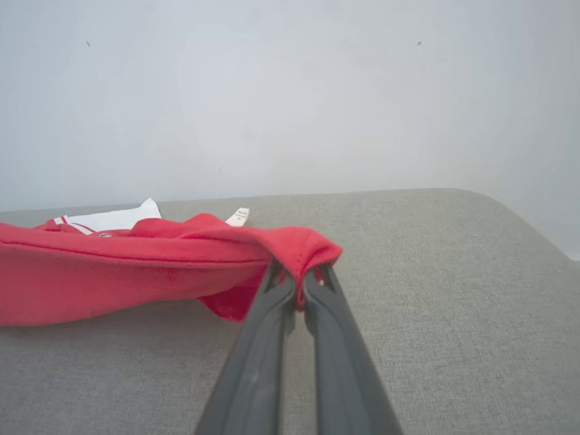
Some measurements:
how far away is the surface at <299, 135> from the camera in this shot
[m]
Roughly 0.586 metres.
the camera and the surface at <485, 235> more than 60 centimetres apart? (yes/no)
No.
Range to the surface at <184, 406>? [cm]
The camera is 19.4 centimetres from the surface at <184, 406>.
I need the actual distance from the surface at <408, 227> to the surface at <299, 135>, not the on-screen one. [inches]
approx 12.3 inches
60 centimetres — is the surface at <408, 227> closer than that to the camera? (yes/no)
Yes.
